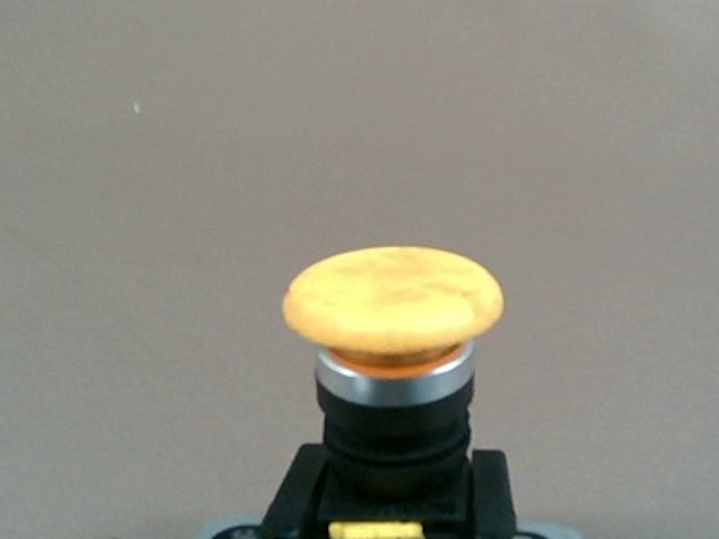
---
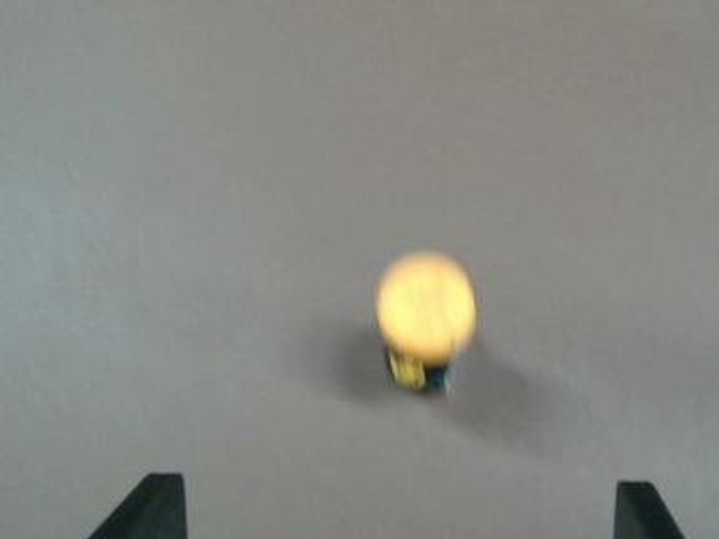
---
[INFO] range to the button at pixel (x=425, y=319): 27.2 cm.
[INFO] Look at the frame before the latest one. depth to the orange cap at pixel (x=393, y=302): 12.0 cm.
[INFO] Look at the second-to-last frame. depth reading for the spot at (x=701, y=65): 36.2 cm.
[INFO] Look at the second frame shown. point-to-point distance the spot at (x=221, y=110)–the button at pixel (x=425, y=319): 19.7 cm.
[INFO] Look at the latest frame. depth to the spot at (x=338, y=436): 33.7 cm.
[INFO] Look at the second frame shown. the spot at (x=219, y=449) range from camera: 34.1 cm.
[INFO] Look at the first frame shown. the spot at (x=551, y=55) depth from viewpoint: 36.4 cm.
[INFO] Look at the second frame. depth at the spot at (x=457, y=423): 33.4 cm.
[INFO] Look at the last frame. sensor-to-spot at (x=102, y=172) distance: 39.9 cm.
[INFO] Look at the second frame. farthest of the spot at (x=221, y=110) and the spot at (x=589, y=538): The spot at (x=221, y=110).
